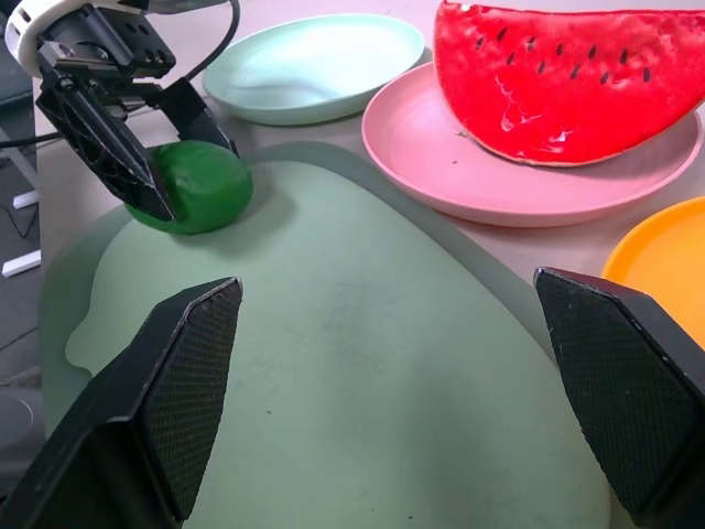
- sensor-to-point (499, 338) distance (inches): 7
- point (524, 475) depth (from camera) (inches): 6
- point (286, 391) to point (678, 158) straight line (inches): 9
